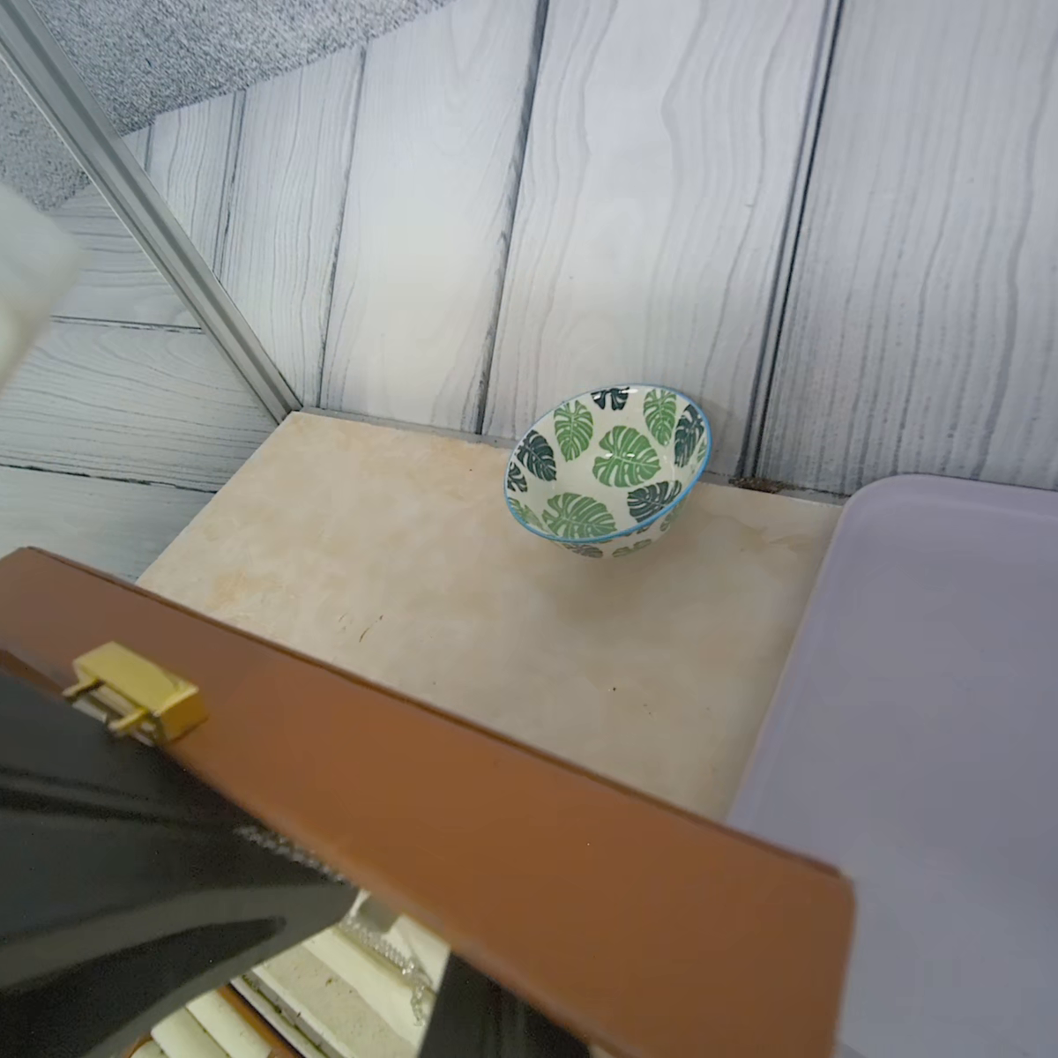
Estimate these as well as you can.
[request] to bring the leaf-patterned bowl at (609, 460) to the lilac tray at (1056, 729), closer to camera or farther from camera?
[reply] closer
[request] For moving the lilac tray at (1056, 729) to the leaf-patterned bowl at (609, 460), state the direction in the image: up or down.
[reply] up
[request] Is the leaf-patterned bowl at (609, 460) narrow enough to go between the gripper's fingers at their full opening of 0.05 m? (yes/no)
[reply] no
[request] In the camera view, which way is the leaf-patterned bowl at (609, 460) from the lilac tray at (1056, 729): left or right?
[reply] left
